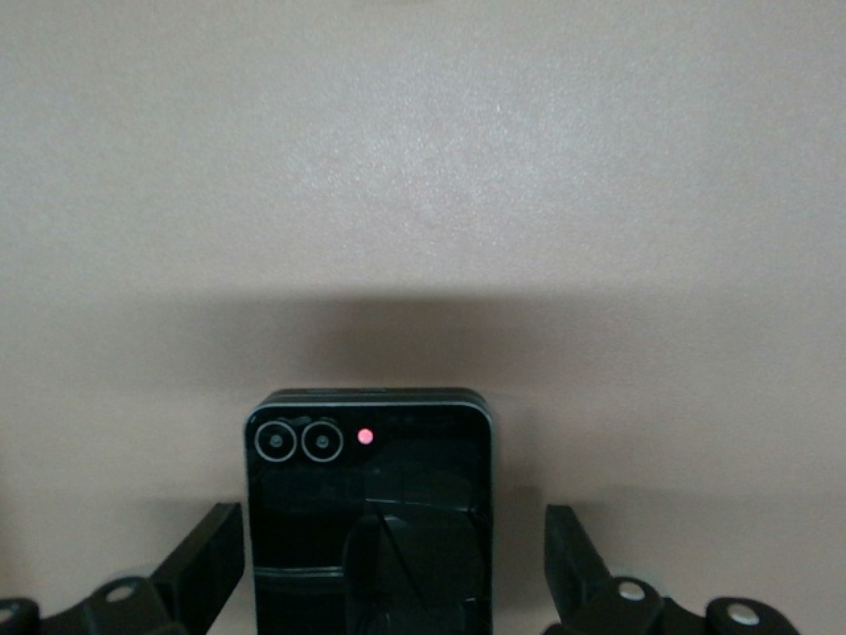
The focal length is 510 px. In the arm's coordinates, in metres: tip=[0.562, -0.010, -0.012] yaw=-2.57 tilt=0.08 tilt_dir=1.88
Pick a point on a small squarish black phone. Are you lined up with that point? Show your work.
Small squarish black phone: pixel (370, 509)
Where the gripper would land: (394, 517)
Gap right in the image ≈ -0.004 m
Gap up in the image ≈ 0.017 m
Image right, in the arm's axes = (cos(yaw), sin(yaw)) = (cos(-2.57), sin(-2.57)) = (-0.841, -0.541)
Image up, in the arm's axes = (-sin(yaw), cos(yaw)) = (0.541, -0.841)
Move = gap right * image right + gap up * image up = -0.004 * (-0.841, -0.541) + 0.017 * (0.541, -0.841) = (0.013, -0.012) m
Goal = tip + move = (0.562, -0.010) + (0.013, -0.012) = (0.575, -0.022) m
Distance to move = sqrt(0.013^2 + (-0.012)^2) = 0.018 m
Lined up (within 0.02 m)? 0.018 < 0.02, so yes
